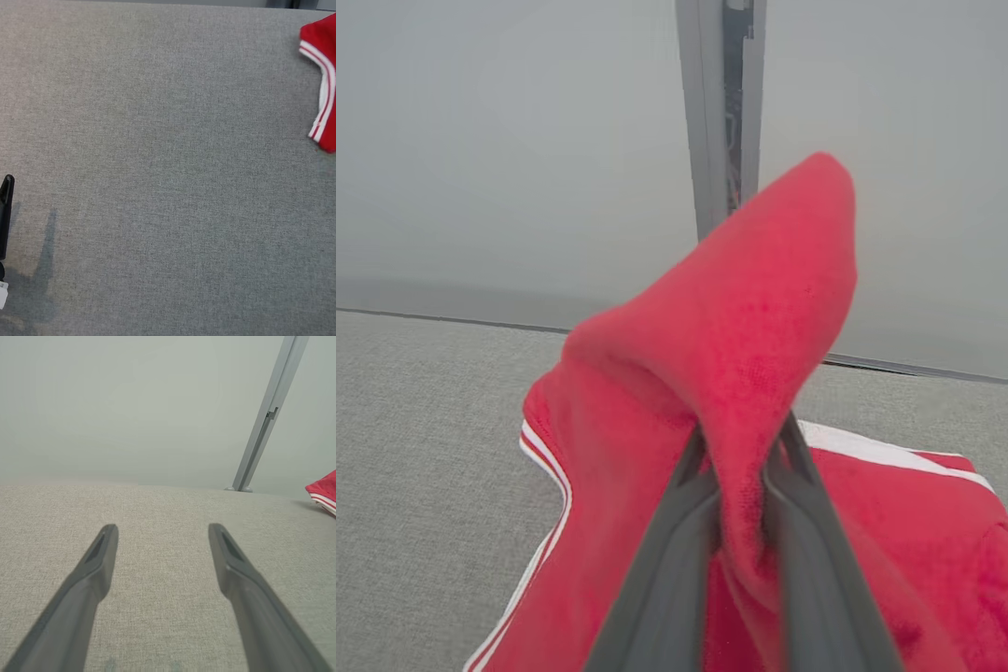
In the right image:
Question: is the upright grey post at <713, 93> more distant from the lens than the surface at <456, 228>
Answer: no

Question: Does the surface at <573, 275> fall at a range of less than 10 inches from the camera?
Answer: no

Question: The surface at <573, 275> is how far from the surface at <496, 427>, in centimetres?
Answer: Straight line: 37.7 centimetres.

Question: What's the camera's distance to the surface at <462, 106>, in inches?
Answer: Its depth is about 19.3 inches.

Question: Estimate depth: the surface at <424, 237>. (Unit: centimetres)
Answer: Depth: 66.3 centimetres.

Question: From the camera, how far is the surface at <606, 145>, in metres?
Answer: Roughly 0.483 metres.

